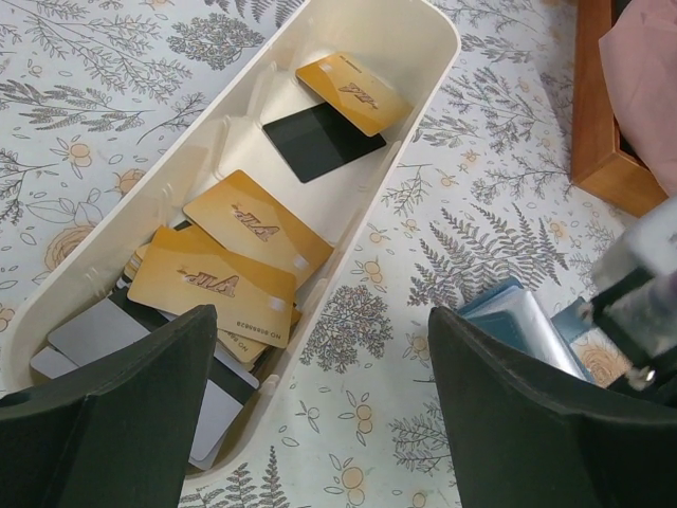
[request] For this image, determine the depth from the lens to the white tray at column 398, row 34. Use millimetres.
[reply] 345mm
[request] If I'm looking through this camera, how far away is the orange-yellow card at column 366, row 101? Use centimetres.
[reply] 35cm
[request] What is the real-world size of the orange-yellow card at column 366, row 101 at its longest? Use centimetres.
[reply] 8cm
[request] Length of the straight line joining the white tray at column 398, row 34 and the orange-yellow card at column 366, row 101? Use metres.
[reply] 0.06m
